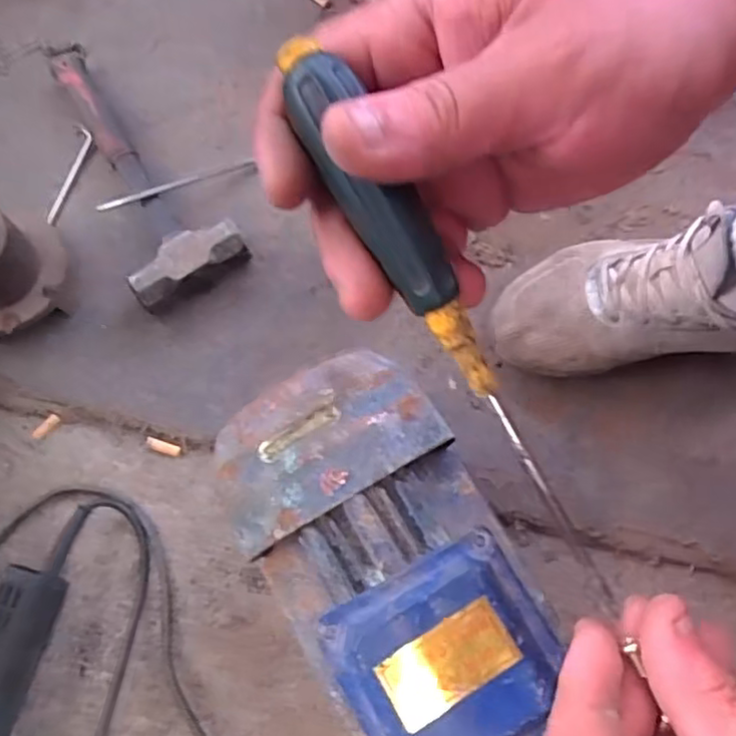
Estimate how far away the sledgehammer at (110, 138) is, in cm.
68.8
